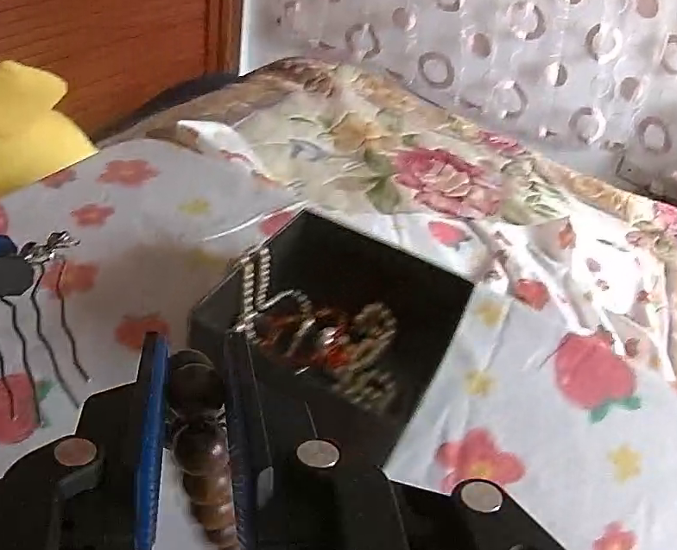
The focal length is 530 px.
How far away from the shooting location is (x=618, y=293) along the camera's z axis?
0.934m

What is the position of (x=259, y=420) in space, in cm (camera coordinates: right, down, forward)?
(-1.2, 2.5, 8.7)

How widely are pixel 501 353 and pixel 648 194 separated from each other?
1.936 m

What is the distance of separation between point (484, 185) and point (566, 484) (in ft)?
3.090

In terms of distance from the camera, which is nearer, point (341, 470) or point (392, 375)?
point (341, 470)

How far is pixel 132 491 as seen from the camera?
0.225 ft

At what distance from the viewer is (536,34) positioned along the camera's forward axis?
1777mm

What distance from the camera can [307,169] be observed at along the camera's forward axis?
106.0 centimetres

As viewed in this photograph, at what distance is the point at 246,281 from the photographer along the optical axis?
0.313 meters

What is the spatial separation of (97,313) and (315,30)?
210.8cm

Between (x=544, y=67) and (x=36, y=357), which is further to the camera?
(x=544, y=67)

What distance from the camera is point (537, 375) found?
1.190 ft

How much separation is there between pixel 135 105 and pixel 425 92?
52.47 inches

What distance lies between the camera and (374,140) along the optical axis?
1.202 metres

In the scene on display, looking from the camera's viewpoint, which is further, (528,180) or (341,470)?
(528,180)

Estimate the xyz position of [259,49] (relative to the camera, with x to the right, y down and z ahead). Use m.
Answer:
(-0.333, -1.040, 2.293)

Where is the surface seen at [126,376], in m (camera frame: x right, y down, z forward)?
(-0.124, 0.064, 0.298)

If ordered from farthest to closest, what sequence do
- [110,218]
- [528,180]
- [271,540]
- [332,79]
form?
[332,79] → [528,180] → [110,218] → [271,540]

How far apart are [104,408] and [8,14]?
94.6 centimetres

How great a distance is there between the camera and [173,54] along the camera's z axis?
3.883 feet

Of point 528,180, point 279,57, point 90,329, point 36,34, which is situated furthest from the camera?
point 279,57

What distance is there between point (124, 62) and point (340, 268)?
94.5 cm

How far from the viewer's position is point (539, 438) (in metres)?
0.321
